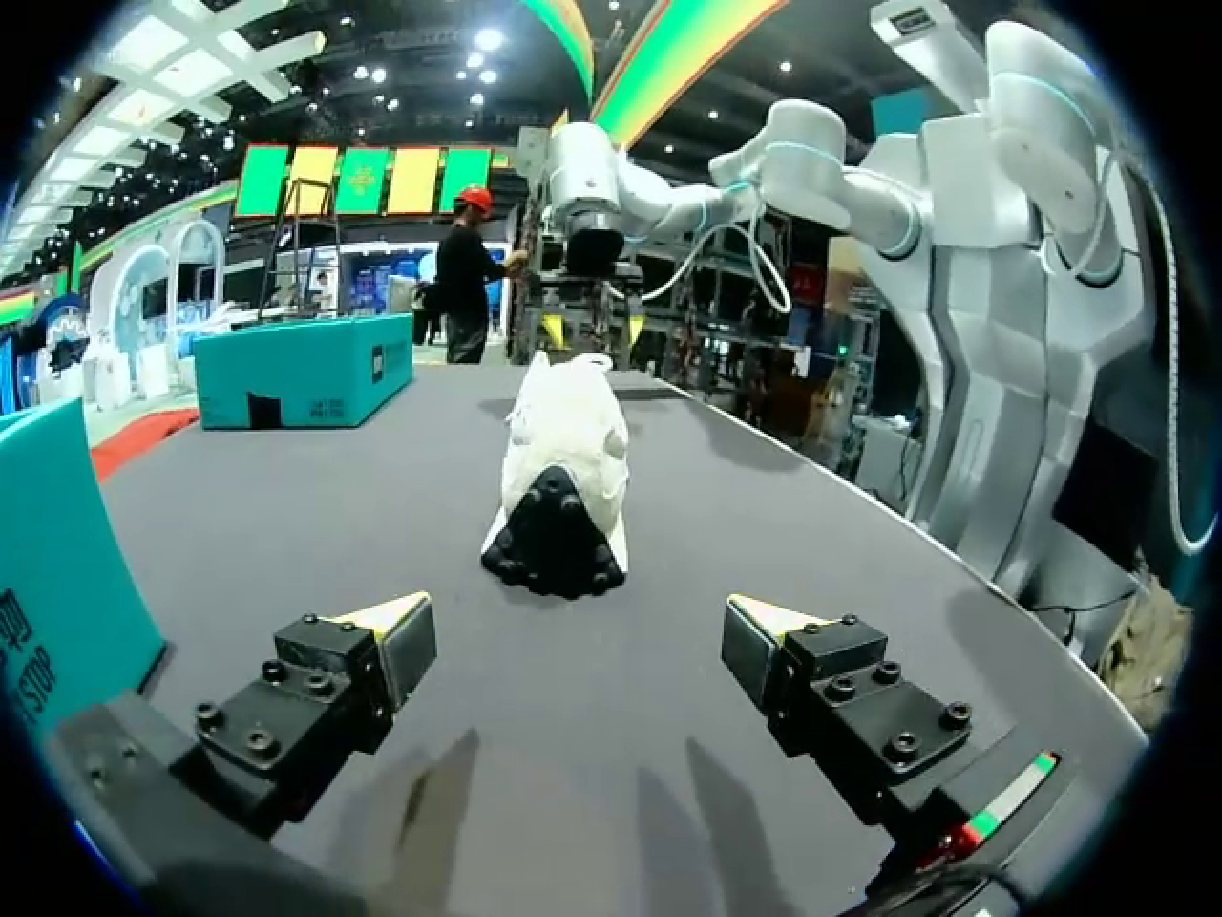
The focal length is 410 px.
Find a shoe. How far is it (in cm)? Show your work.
Pixel: (558, 543)
Opposite edges: (554, 365), (554, 593)
Apparent span = 593 − 365 = 228 px
Physical span ≈ 13.3 cm
Distance from the camera = focal length × physical span / apparent span = 410 × 13.3 / 228 = 23.9 cm
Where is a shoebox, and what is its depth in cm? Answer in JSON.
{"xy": [325, 371], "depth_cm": 42.9}
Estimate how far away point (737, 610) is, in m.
0.089
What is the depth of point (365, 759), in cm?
10.5
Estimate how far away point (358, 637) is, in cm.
6.3
